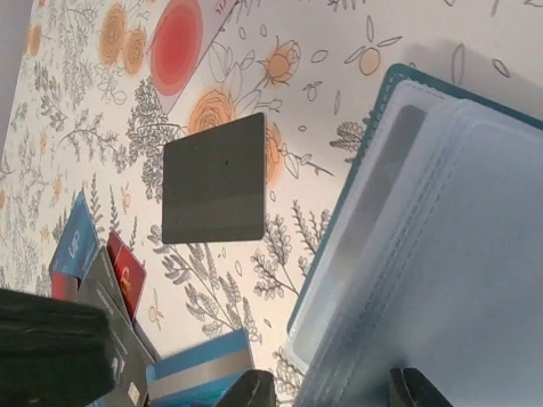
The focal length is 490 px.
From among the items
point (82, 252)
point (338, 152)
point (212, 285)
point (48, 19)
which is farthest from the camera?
point (48, 19)

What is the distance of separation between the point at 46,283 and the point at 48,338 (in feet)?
1.119

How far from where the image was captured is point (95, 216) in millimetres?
339

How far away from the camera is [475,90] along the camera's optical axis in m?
0.134

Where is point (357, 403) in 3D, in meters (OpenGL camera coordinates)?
(0.016, -0.038, -0.091)

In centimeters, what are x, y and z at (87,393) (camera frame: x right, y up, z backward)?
(-3.8, -4.0, -10.5)

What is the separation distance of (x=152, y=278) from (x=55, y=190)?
0.580ft

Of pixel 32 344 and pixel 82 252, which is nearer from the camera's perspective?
pixel 32 344

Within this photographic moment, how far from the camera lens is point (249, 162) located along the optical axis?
21.3 centimetres

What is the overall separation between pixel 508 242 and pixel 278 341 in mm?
125

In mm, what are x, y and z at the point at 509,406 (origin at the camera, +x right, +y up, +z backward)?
(50, -43, -97)

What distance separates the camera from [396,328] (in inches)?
3.37

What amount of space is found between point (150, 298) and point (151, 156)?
0.078 meters

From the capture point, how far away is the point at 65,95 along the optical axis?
0.402 m

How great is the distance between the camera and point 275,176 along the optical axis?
200 mm

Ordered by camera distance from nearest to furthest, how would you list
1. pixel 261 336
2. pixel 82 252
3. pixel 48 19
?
pixel 261 336, pixel 82 252, pixel 48 19

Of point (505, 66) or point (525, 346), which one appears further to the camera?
point (505, 66)

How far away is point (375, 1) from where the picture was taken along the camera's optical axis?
0.543ft

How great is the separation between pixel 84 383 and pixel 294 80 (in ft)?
0.440

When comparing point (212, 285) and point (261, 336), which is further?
point (212, 285)

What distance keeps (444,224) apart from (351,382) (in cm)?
3.4

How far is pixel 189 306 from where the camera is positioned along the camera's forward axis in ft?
0.796

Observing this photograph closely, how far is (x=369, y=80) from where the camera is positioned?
0.542ft
